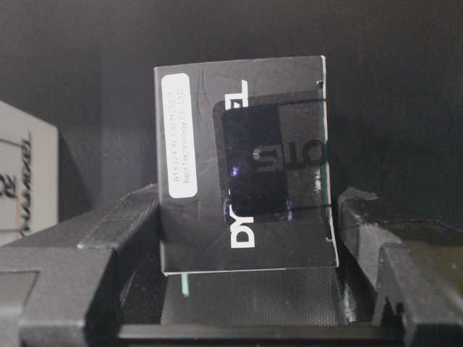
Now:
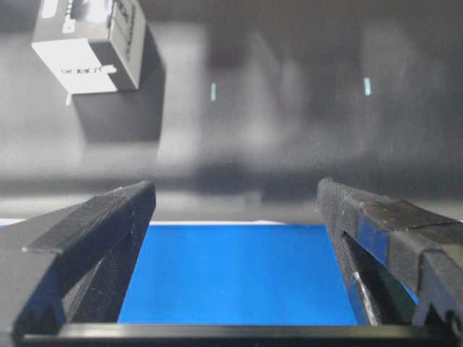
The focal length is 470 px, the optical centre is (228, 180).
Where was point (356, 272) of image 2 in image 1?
moved
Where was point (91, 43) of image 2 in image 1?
out of view
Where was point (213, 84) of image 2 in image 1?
hidden
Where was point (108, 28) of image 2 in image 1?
out of view
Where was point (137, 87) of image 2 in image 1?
hidden
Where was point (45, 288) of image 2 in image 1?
on the gripper
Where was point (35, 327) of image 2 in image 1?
on the gripper
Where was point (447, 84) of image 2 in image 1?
out of view
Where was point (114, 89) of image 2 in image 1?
hidden
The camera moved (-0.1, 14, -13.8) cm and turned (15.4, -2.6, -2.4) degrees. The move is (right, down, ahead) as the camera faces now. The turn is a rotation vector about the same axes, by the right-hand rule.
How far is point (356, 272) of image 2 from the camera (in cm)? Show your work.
Same point in image 1: it moved, so can't triangulate
Depth by eye ≈ 13.4 cm
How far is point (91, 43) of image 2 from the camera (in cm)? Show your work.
Same point in image 1: out of view, so can't triangulate
Depth by eye ≈ 26.8 cm
